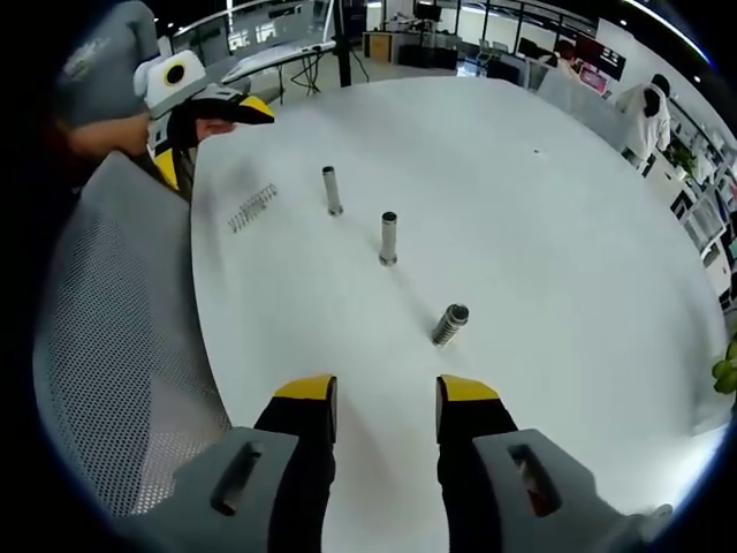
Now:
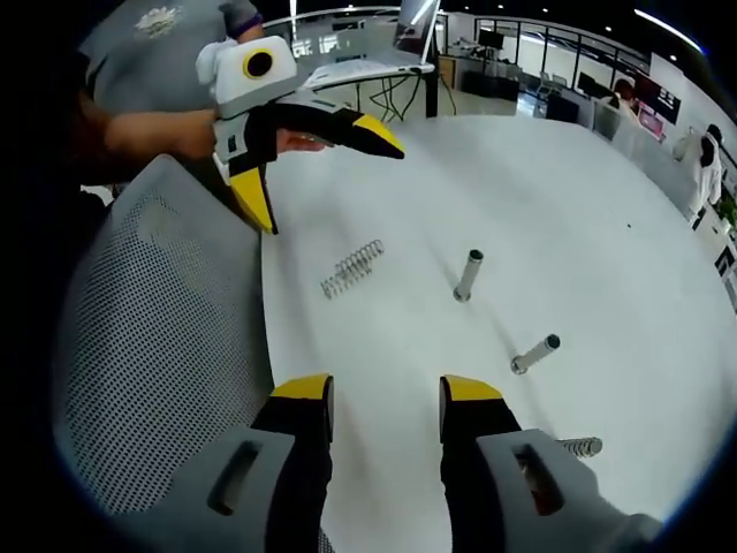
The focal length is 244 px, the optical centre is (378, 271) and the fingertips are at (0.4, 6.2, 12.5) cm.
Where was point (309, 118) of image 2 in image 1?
[216, 107]
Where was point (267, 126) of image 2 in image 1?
[187, 118]
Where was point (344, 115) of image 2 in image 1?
[237, 100]
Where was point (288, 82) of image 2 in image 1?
[198, 83]
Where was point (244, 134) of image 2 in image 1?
[167, 127]
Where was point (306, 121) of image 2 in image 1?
[214, 110]
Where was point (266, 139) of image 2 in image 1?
[187, 129]
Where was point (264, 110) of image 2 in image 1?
[182, 106]
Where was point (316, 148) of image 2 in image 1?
[228, 129]
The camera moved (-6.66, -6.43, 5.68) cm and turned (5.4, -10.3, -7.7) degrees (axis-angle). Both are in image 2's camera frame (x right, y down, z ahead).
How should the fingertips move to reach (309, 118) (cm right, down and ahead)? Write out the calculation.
Same point in image 1: (216, 107)
Lens distortion: too large to triangulate
Depth: about 17.3 cm
Right of the camera: about -5.9 cm
Down from the camera: about -13.1 cm
From the fingertips = (right, down, depth) - fingertips = (-5.9, -13.1, 17.3) - (0.4, 6.2, 12.5) = (-6.3, -19.3, 4.8) cm
Is that point where the fingertips would close? no
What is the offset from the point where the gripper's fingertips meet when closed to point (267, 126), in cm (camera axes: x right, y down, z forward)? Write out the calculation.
Same point in image 1: (187, 118)
Lens distortion: too large to triangulate
Depth: about 18.1 cm
Right of the camera: about -10.3 cm
Down from the camera: about -13.5 cm
From the fingertips = (right, down, depth) - fingertips = (-10.3, -13.5, 18.1) - (0.4, 6.2, 12.5) = (-10.7, -19.7, 5.6) cm
Is that point where the fingertips would close? no
